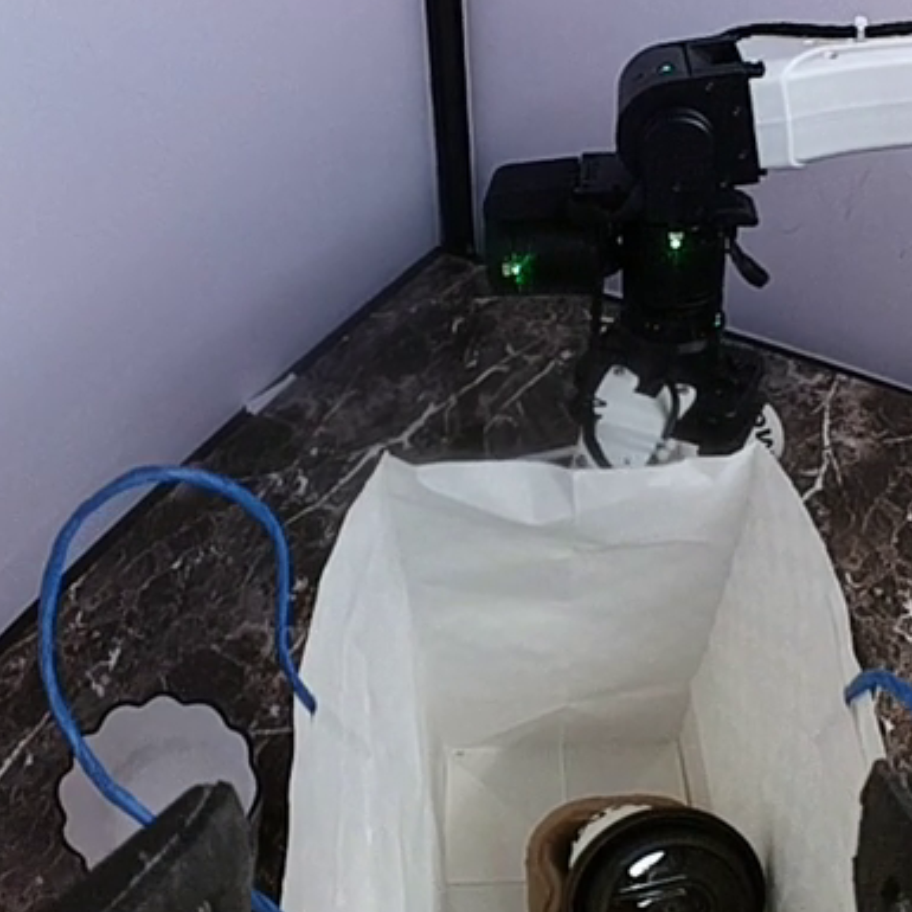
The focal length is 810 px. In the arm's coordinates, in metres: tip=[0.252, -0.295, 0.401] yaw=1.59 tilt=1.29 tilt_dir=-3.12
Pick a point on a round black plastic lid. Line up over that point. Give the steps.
Round black plastic lid: at (662, 884)
Spot straight below the gripper: below the picture
Error right in the picture ~ 0.045 m
Error up in the picture ~ 0.060 m
Picture right, in the arm's axes = (cos(yaw), sin(yaw)) = (cos(1.59), sin(1.59)) = (-0.019, 1.000)
Picture up, in the arm's axes = (-sin(yaw), cos(yaw)) = (-1.000, -0.019)
Move = error right * picture right + error up * picture up = 0.045 * (-0.019, 1.000) + 0.060 * (-1.000, -0.019) = (-0.061, 0.044) m
Target = tip + move = (0.252, -0.295) + (-0.061, 0.044) = (0.191, -0.251) m
Distance to move = sqrt((-0.061)**2 + 0.044**2) = 0.075 m
Lined up before moving (within 0.02 m)? 0.075 >= 0.02, so no
